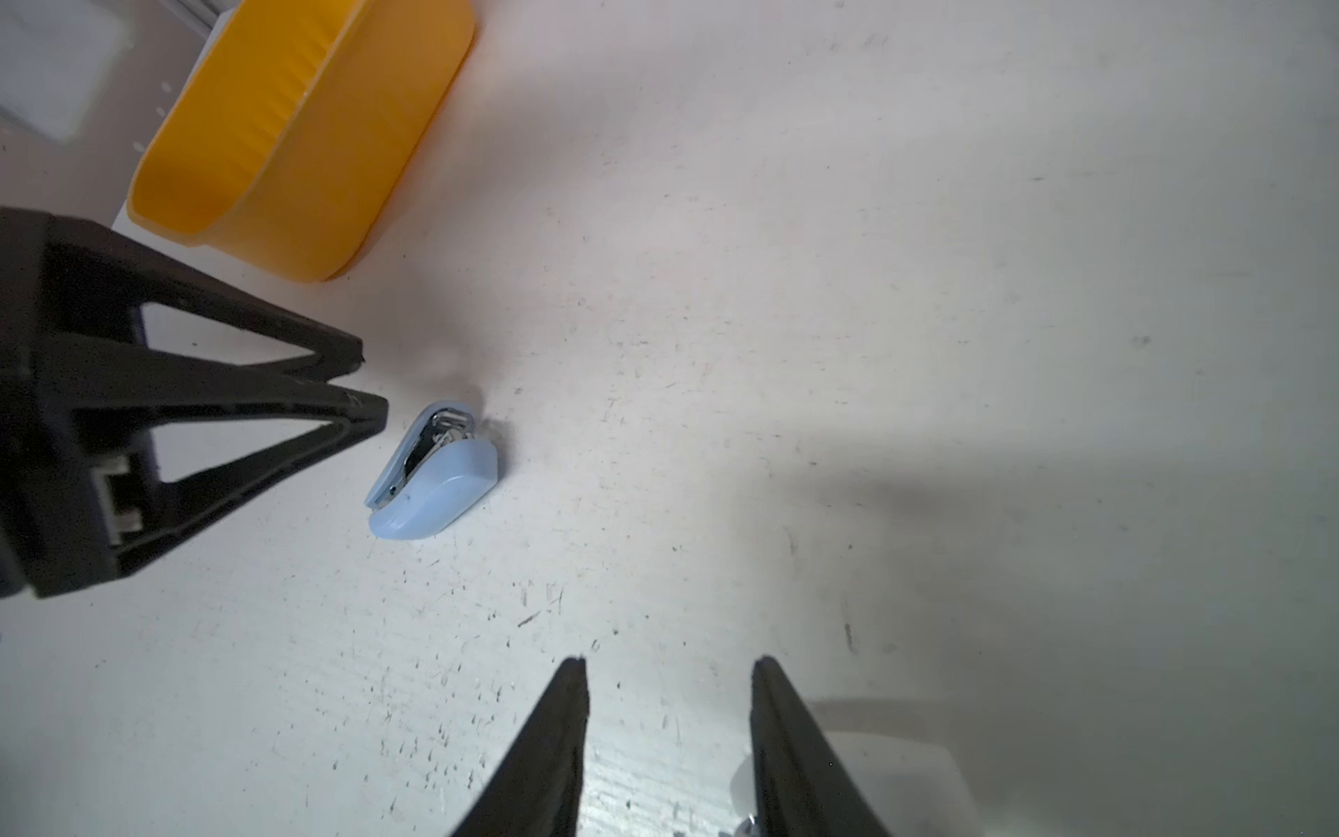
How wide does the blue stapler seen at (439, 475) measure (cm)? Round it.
roughly 4 centimetres
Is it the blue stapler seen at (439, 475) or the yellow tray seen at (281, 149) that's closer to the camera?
Should be the blue stapler.
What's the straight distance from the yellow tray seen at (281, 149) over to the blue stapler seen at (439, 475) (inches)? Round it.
Roughly 8 inches in a straight line.
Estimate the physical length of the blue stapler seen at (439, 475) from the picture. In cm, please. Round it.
That's around 6 centimetres.
